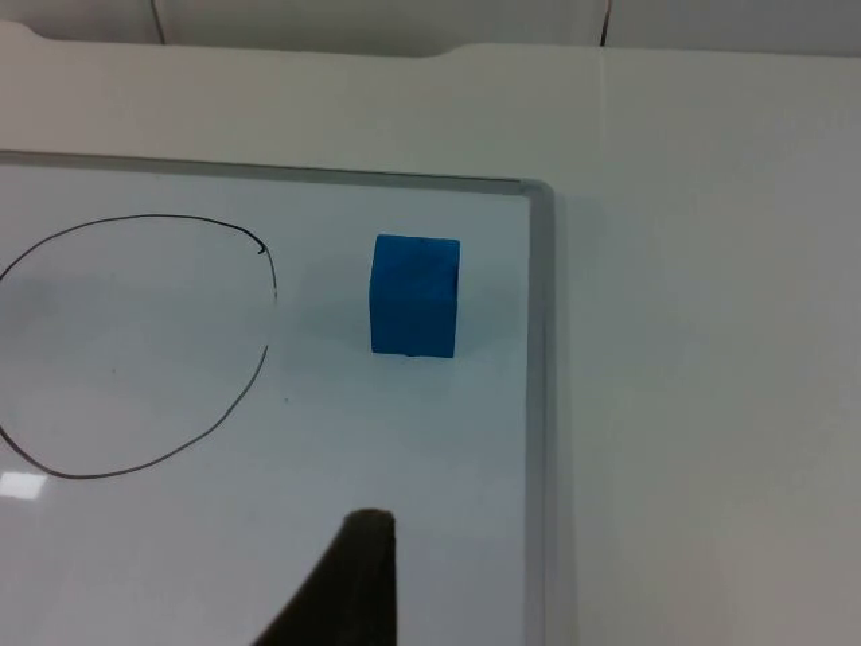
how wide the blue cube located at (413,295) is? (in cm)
About 4.8 centimetres, judging by the image.
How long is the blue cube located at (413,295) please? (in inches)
Around 2.7 inches, longest side.
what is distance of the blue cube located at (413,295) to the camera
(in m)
Depth: 0.443 metres.
